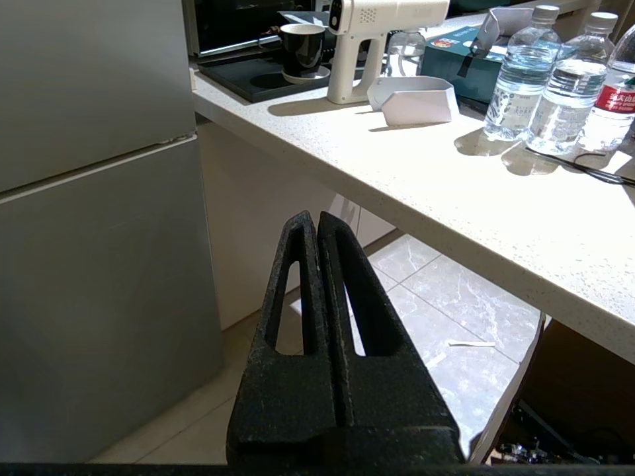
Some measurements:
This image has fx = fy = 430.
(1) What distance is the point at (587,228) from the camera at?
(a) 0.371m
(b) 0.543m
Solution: (b)
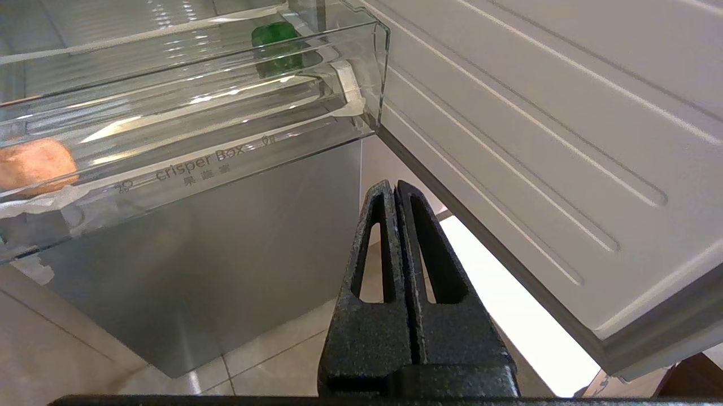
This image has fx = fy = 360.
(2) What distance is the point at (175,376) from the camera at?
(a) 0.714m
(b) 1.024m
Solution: (b)
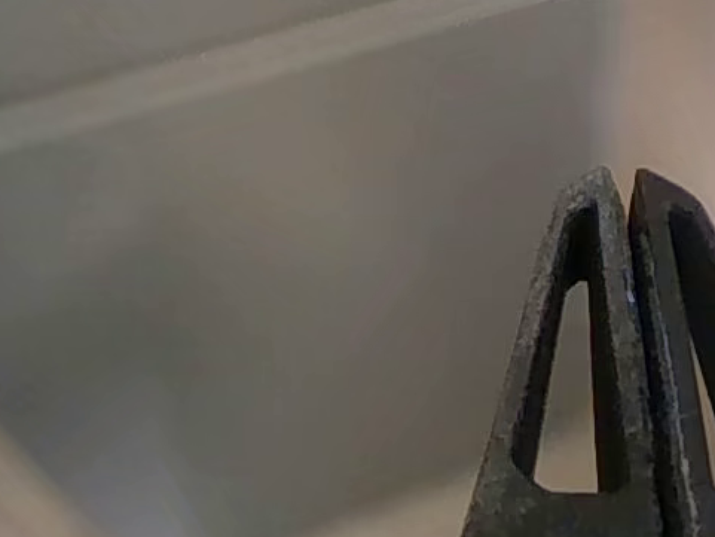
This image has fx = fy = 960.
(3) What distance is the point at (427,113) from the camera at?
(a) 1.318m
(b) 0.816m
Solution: (b)
